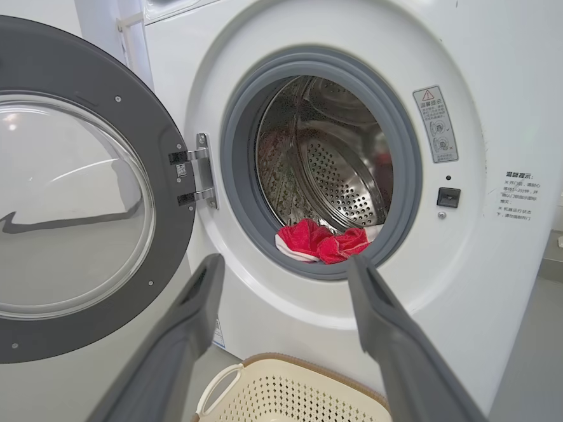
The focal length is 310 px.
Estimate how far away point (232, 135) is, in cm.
49.9
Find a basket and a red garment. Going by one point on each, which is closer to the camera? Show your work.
Basket: at (289, 401), depth ≈ 55.7 cm
Red garment: at (342, 245), depth ≈ 48.7 cm
Comparison: 48.7 < 55.7
Closer to the camera: red garment
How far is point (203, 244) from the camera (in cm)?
61.8
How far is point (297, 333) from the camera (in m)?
0.541
